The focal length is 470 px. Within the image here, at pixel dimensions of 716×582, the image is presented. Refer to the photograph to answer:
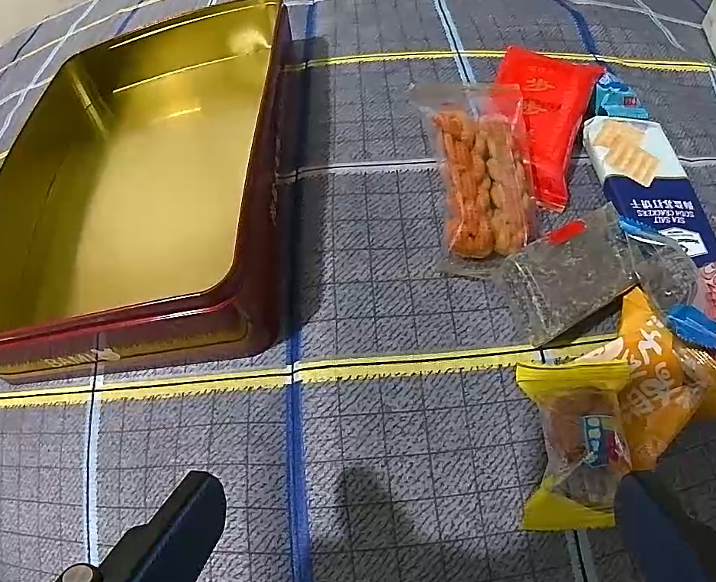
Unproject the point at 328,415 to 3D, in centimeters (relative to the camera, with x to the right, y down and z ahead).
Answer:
(-1.2, 4.8, 17.7)

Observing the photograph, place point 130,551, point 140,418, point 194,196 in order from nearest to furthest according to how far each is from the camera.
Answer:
point 130,551, point 140,418, point 194,196

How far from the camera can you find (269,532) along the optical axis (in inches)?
6.14

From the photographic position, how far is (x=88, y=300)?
224 mm

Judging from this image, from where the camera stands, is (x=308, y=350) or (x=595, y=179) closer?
(x=308, y=350)

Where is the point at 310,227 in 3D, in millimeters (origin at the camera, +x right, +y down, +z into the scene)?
(-23, -30, 222)

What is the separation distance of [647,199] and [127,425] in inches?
10.52

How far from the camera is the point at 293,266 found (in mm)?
213

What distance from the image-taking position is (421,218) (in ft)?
0.73

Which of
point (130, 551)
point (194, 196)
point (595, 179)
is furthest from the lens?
point (194, 196)

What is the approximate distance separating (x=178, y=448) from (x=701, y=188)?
1.008 ft

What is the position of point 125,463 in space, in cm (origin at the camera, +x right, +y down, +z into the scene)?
(-10.4, 7.1, 17.8)

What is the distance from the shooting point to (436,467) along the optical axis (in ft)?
0.54

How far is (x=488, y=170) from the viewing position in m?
0.21

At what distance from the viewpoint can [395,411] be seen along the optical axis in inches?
6.90

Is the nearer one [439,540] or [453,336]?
[439,540]

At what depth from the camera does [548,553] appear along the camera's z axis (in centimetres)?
14.1

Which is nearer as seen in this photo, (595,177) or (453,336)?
(453,336)

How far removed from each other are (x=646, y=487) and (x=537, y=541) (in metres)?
0.08

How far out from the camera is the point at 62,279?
0.23 metres

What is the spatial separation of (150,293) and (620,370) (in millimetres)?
211

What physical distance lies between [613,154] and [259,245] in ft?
0.60

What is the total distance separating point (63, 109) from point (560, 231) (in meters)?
0.34
